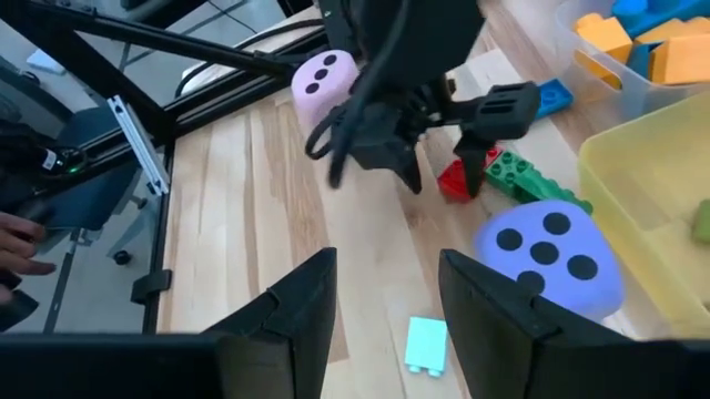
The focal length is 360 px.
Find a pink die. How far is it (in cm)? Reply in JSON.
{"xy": [324, 78], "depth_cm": 40.3}
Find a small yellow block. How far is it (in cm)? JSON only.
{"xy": [681, 55], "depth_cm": 25.1}
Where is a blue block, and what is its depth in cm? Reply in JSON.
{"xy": [556, 95], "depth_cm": 36.6}
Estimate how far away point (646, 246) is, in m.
0.23
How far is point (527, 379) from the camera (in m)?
0.06
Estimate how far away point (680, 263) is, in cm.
27.6
